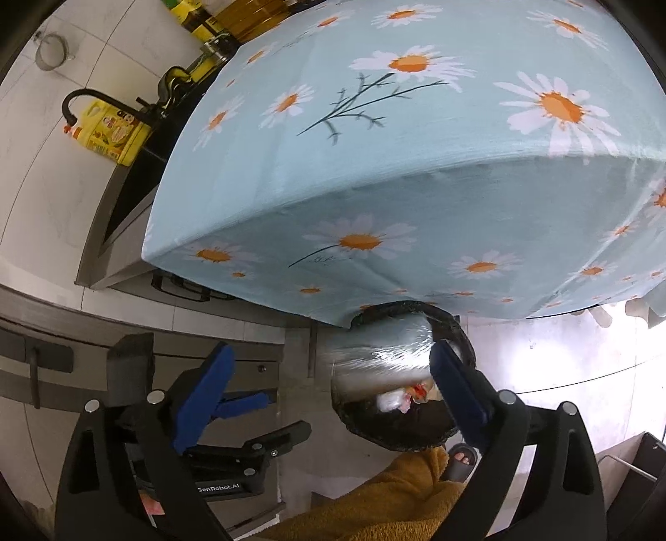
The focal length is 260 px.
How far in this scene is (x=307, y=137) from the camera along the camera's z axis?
0.106m

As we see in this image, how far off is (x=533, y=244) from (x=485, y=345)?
0.781 meters

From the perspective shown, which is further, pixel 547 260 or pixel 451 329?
pixel 451 329

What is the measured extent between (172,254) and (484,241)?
0.691ft

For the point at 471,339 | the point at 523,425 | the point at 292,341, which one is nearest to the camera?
the point at 523,425

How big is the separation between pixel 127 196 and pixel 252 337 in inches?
26.81

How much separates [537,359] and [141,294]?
1.231m

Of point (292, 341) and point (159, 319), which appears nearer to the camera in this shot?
point (159, 319)

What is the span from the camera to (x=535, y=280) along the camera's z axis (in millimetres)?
176

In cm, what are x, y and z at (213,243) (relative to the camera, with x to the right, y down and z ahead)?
(-7.3, -2.1, 14.8)

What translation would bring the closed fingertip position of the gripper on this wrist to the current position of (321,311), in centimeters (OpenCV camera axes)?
(-1.4, 1.7, 25.4)

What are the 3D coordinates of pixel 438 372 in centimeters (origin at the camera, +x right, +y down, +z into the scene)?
(4.8, 4.2, 10.0)

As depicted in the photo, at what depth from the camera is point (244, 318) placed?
884 mm

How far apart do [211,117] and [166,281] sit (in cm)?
25.9

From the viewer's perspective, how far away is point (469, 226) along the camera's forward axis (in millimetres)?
109

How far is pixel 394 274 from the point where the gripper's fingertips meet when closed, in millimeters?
94

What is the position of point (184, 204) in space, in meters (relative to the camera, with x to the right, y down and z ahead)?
(-0.104, -0.052, 0.157)

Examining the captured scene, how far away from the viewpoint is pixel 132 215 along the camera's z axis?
25.2cm

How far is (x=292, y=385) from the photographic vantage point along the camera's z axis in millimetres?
1035

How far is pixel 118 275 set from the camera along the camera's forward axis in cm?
25.7

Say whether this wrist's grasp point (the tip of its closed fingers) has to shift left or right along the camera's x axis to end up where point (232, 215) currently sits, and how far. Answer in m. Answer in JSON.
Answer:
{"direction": "left", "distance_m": 0.050}

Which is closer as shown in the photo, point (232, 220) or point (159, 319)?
point (232, 220)

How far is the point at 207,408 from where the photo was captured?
0.082 metres

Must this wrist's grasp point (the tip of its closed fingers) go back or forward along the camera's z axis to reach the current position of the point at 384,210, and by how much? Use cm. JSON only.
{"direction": "back", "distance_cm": 2.4}

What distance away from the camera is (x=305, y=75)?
13.1 centimetres

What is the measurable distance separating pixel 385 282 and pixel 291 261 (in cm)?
10.1

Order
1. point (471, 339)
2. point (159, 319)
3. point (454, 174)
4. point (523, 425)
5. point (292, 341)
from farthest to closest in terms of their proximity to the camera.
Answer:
point (292, 341)
point (471, 339)
point (159, 319)
point (454, 174)
point (523, 425)
